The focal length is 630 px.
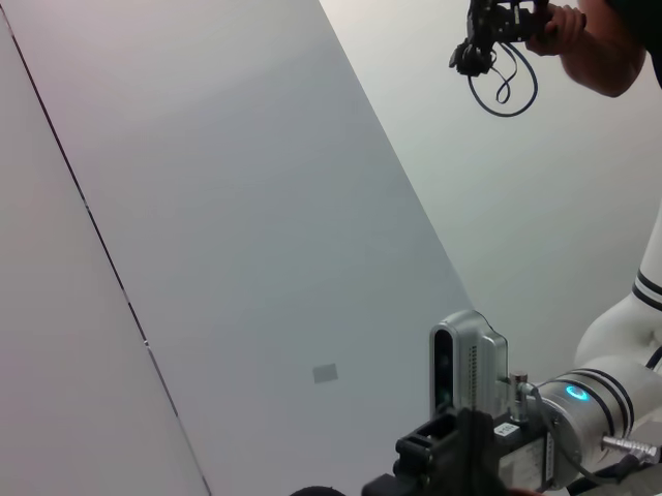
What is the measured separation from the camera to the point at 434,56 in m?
1.835

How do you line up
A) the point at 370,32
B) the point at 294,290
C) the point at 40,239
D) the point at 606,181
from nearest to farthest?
the point at 40,239 < the point at 294,290 < the point at 606,181 < the point at 370,32

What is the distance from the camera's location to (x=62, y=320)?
68.8 centimetres

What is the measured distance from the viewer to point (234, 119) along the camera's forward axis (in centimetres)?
87.2

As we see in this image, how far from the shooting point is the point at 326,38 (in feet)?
2.888

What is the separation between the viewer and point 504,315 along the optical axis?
1.649m

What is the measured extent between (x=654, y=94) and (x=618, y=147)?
164 millimetres

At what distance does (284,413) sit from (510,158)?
112.2 centimetres

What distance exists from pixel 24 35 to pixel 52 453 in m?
0.623

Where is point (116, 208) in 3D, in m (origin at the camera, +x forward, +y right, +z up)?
(0.863, -0.283, 0.058)

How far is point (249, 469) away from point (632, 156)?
1.321 metres

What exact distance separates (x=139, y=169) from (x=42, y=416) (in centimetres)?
38.8

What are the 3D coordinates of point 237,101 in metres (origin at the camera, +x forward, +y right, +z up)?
(0.875, -0.120, 0.207)

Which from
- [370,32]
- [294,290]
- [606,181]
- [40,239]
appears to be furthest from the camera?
[370,32]

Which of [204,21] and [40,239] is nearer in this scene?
[40,239]

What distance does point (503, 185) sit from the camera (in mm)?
1679

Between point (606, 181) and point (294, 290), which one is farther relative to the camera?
point (606, 181)

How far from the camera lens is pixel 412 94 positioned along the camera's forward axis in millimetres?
1818

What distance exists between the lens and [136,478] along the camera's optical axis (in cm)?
67.0

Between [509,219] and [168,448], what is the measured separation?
1.176 m

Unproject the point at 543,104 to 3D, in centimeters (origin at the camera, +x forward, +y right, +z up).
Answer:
(165.9, 57.3, 38.2)

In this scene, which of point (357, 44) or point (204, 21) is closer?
point (204, 21)

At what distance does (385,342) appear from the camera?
0.825 meters
